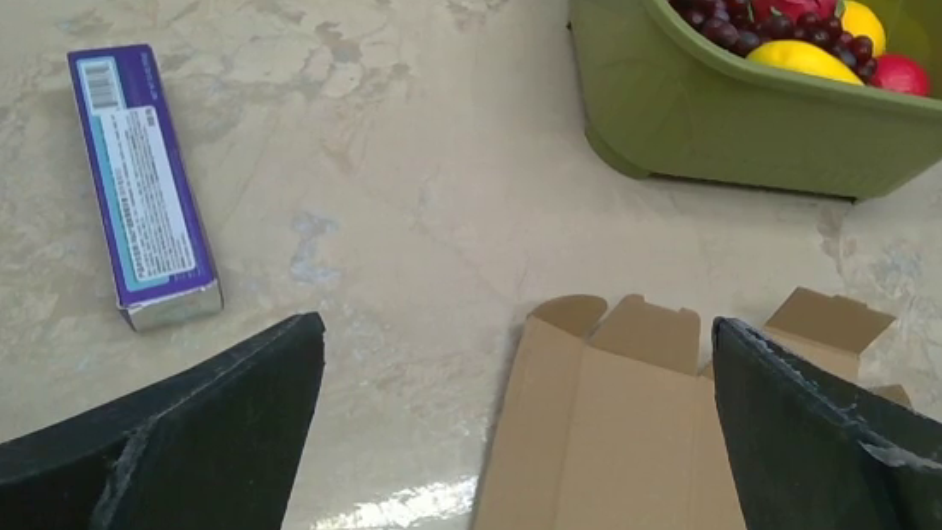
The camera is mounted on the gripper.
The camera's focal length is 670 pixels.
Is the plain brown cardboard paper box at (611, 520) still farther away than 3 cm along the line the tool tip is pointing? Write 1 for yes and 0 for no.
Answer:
1
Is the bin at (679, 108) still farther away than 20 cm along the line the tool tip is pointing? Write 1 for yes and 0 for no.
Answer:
1
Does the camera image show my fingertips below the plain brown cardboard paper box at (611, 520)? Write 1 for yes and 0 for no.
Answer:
0.
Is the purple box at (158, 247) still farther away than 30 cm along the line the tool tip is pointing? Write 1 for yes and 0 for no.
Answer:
0
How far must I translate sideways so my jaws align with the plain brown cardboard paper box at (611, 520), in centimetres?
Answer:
It's 4.7 cm to the right.
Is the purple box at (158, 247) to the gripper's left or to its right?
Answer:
Left, judging by the image.
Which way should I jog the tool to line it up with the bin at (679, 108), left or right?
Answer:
The answer is right.
